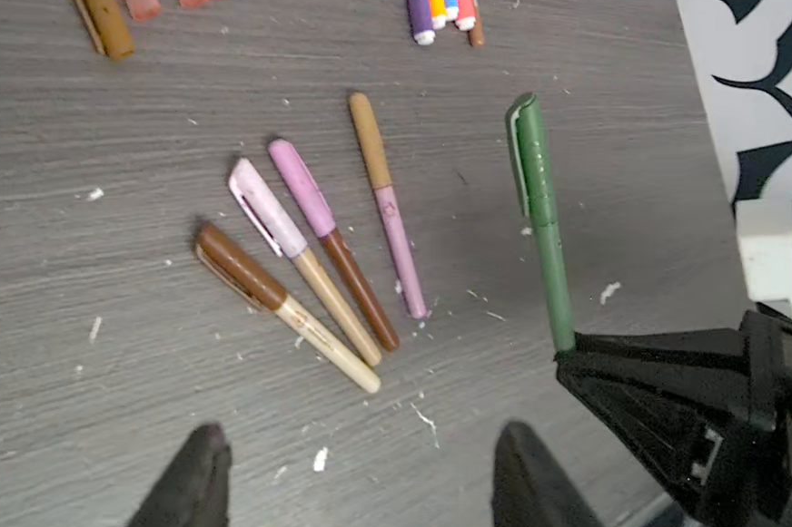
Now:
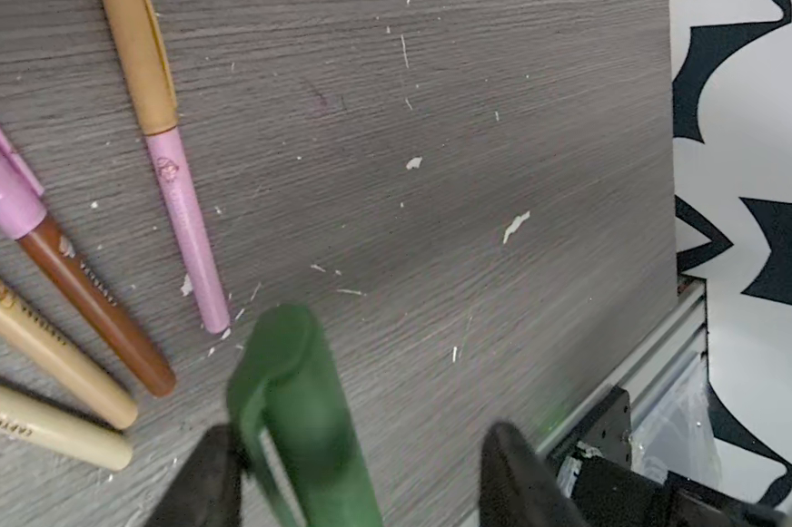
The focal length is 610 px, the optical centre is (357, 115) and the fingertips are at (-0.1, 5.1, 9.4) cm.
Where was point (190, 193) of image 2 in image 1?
[400, 225]
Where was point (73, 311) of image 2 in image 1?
[346, 288]
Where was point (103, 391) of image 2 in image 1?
[363, 337]
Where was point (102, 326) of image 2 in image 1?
[361, 299]
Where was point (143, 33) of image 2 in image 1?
[373, 131]
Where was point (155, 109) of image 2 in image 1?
[380, 174]
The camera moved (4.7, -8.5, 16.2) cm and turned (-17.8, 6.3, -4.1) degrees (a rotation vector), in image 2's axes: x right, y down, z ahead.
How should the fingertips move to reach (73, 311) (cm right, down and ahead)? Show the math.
In image 1: (346, 288)
Lens distortion: small
With the camera's turn undone = (346, 288) rotated by (17.8, -6.3, 4.1) degrees = (274, 91)
Shift in y = 91 − 311 = -220 px
Pixels from centre = 91 − 115 = -24 px
Depth = (focal length × move down − pixels from centre × move ahead) / shift = (610 × (-8.5) − (-24) × 16.2) / (-220) = (-5185 − (-388.8)) / (-220) = -4796.2 / (-220) = 21.8 cm
Right of the camera ≈ -10.2 cm
Down from the camera ≈ 6.6 cm
From the fingertips = (right, down, depth) − fingertips = (-10.2, 6.6, 21.8) − (-0.1, 5.1, 9.4) = (-10.1, 1.5, 12.4) cm
Between the fingers? no
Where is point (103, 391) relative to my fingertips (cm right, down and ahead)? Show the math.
In image 1: (363, 337)
Lens distortion: small
With the camera's turn undone = (363, 337) rotated by (17.8, -6.3, 4.1) degrees = (288, 137)
Shift in y = 137 − 391 = -254 px
Pixels from centre = 137 − 115 = 22 px
Depth = (focal length × move down − pixels from centre × move ahead) / shift = (610 × (-8.5) − 22 × 16.2) / (-254) = (-5185 − 356.4) / (-254) = -5541.4 / (-254) = 21.8 cm
Right of the camera ≈ -9.1 cm
Down from the camera ≈ 9.3 cm
From the fingertips = (right, down, depth) − fingertips = (-9.1, 9.3, 21.8) − (-0.1, 5.1, 9.4) = (-9.0, 4.2, 12.4) cm
Between the fingers? no
